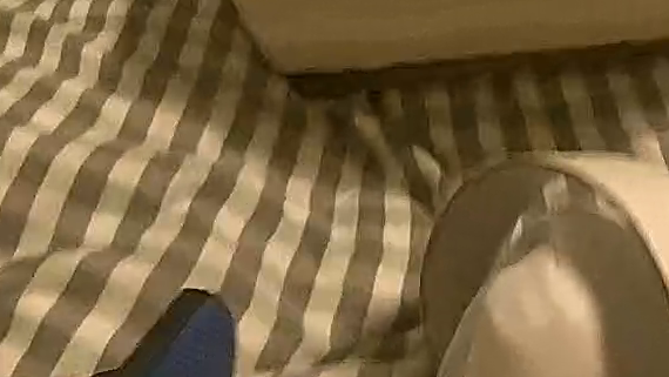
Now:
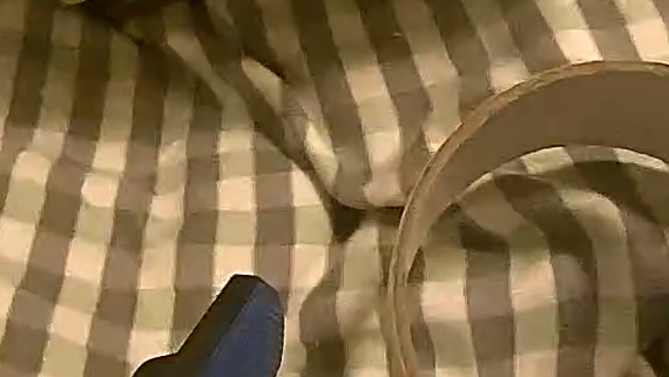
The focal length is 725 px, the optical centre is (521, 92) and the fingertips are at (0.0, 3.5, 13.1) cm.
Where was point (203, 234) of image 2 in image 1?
[370, 257]
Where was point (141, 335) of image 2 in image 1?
[312, 314]
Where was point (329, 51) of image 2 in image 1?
[476, 151]
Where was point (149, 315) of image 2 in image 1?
[320, 301]
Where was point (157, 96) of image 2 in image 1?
[339, 156]
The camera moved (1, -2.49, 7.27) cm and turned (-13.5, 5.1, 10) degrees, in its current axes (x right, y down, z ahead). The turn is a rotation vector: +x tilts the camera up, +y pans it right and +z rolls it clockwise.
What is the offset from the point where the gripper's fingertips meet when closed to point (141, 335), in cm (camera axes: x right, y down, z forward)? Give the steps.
Match in image 1: (312, 314)
Lens distortion: too large to triangulate
Estimated depth ≈ 13.4 cm
Right of the camera ≈ -8.2 cm
Down from the camera ≈ 5.2 cm
Offset = (right, down, depth) - fingertips = (-8.2, 5.2, 13.4) - (0.0, 3.5, 13.1) = (-8.2, 1.7, 0.3) cm
Would closing now pinch that exact spot? no
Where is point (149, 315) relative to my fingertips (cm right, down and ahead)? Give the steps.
Match in image 1: (320, 301)
Lens distortion: too large to triangulate
Estimated depth ≈ 13.9 cm
Right of the camera ≈ -8.2 cm
Down from the camera ≈ 4.9 cm
Offset = (right, down, depth) - fingertips = (-8.2, 4.9, 13.9) - (0.0, 3.5, 13.1) = (-8.2, 1.4, 0.8) cm
Would closing now pinch that exact spot? no
